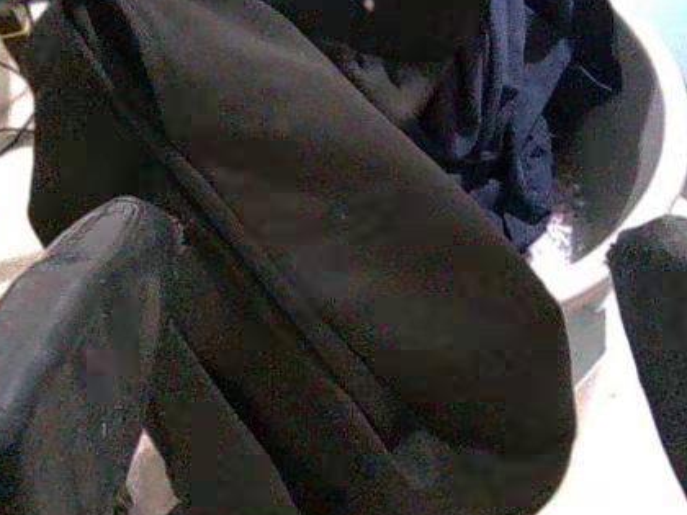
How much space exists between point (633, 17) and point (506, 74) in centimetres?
9.2

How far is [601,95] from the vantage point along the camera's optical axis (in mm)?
408

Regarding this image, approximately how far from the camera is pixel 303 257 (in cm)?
27.5

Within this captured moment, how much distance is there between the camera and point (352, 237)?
0.277 m

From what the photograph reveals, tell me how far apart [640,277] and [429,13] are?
230mm

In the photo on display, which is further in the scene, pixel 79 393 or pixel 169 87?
pixel 169 87

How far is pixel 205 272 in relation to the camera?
0.940ft

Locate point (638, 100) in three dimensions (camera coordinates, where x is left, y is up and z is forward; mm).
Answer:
(-175, 93, 385)

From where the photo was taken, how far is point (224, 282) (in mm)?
284

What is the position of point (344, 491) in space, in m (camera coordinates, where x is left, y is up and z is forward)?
(0.000, -0.108, 0.314)

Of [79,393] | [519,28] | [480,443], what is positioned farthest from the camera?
[519,28]

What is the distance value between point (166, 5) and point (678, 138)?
0.891 ft

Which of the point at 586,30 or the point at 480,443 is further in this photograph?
the point at 586,30

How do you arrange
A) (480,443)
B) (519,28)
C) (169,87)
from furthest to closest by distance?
(519,28) → (480,443) → (169,87)

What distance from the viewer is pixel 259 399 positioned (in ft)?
1.011

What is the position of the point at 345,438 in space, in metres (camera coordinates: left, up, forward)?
(-0.001, -0.079, 0.294)

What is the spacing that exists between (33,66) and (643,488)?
75.9 cm

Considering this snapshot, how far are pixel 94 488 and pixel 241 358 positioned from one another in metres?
0.228

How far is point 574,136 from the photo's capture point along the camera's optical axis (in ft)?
1.416

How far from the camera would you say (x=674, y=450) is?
3.41 inches

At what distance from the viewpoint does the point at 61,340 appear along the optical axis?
0.065 meters

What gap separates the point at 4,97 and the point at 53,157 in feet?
3.149

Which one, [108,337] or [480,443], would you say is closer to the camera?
[108,337]
